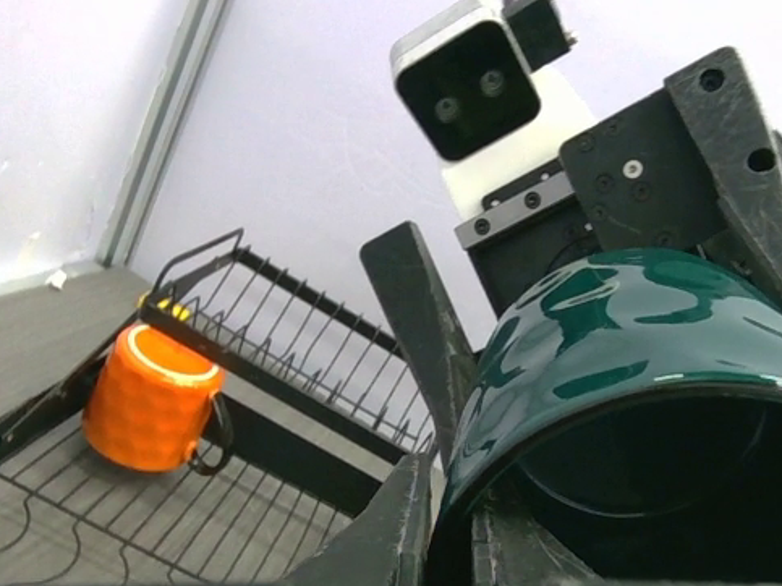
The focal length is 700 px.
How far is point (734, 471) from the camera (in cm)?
17.3
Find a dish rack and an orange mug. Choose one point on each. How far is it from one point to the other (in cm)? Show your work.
Dish rack: pixel (65, 518), depth ≈ 47.4 cm
Orange mug: pixel (151, 408), depth ≈ 51.8 cm
Gap in the image plane ≈ 8.4 cm
Depth gap = 51.8 - 47.4 = 4.4 cm
Total distance = sqrt(gap in the image plane^2 + depth gap^2) = sqrt(8.4^2 + 4.4^2) = 9.5 cm
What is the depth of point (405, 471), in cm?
13.1
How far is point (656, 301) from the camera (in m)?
0.131
